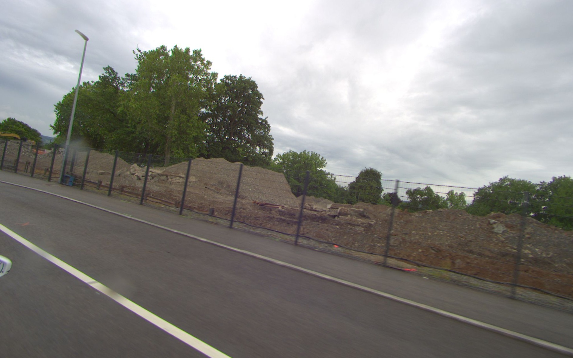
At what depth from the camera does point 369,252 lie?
554 inches

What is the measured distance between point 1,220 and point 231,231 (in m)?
5.21

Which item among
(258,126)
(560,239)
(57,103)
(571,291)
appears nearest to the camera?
(571,291)

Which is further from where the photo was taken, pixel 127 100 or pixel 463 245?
pixel 127 100

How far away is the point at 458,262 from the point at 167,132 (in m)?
43.0

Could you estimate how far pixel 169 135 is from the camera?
1894 inches

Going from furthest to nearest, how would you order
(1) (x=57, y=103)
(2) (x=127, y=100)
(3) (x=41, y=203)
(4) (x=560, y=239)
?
(1) (x=57, y=103), (2) (x=127, y=100), (4) (x=560, y=239), (3) (x=41, y=203)

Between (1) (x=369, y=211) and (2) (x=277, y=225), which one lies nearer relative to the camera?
(2) (x=277, y=225)

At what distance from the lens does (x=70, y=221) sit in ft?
23.8

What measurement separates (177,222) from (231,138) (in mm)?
48709

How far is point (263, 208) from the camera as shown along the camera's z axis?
76.6ft

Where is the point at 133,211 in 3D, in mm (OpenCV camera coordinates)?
(-5367, 809, 10248)

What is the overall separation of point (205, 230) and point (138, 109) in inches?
1718

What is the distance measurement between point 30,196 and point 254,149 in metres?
45.5

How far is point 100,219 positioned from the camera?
807cm

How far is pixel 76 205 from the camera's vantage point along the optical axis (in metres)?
9.84

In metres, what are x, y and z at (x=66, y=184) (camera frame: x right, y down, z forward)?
(-12.02, -0.13, 16.01)

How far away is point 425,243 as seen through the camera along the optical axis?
15.9m

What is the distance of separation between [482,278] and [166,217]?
1201 centimetres

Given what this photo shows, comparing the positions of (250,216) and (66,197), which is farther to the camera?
(250,216)

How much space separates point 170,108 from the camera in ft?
169

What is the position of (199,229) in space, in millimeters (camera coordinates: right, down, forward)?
(-2597, 1204, 8637)

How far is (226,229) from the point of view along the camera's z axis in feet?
30.9
